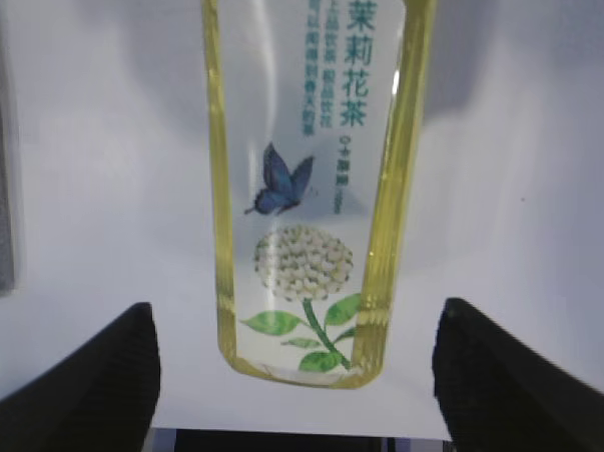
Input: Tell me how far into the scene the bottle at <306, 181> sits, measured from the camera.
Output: Approximately 12.8 centimetres.
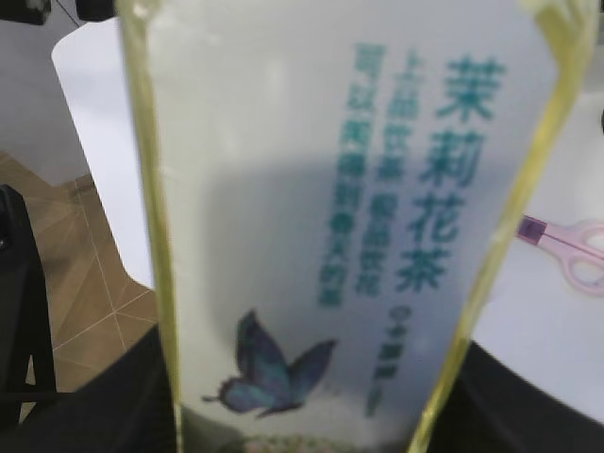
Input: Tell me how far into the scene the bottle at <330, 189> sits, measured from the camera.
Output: Approximately 5.0 centimetres.
